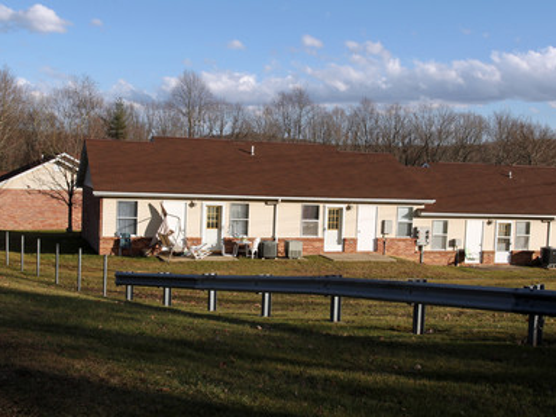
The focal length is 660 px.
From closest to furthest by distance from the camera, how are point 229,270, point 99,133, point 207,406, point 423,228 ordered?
point 207,406
point 229,270
point 423,228
point 99,133

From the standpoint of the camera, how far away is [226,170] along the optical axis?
2896cm

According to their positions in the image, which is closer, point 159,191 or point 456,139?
point 159,191

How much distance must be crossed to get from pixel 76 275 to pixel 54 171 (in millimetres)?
21698

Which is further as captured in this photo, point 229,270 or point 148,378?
point 229,270

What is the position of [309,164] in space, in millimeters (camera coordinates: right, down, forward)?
(1481, -2105, 31288)

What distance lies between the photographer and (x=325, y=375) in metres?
6.51

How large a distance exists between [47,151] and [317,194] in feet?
128

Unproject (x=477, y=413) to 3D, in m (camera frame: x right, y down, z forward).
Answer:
(1.66, 1.71, 5.51)

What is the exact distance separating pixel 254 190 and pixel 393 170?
8.19 m

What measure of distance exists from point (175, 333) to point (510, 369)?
3.99 metres

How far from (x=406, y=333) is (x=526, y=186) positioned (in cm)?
2823

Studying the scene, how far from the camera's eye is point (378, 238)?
29.3m

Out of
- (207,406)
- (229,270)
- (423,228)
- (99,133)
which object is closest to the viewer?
(207,406)

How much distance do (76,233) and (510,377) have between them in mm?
32524

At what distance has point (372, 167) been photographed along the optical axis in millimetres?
32159

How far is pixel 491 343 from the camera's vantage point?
790cm

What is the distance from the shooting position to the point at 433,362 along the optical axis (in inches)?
280

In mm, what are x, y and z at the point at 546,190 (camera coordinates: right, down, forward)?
(13935, -939, 34220)

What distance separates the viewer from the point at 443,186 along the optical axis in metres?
33.1

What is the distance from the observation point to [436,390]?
6130 mm

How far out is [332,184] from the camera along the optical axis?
2935 centimetres

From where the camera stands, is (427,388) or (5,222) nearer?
(427,388)
